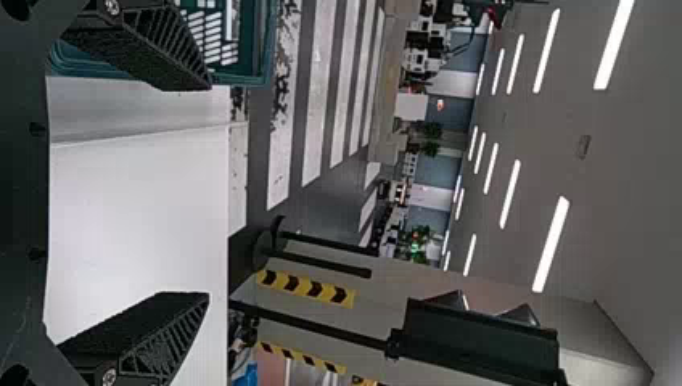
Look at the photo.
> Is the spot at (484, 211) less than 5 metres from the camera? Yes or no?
no
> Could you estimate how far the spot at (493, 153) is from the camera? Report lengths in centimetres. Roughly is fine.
around 841 centimetres
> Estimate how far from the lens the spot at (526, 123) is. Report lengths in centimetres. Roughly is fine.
around 603 centimetres
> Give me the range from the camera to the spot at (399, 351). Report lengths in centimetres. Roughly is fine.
around 168 centimetres
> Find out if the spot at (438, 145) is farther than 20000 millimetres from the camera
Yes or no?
no
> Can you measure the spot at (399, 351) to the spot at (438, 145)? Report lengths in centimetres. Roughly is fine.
around 1360 centimetres
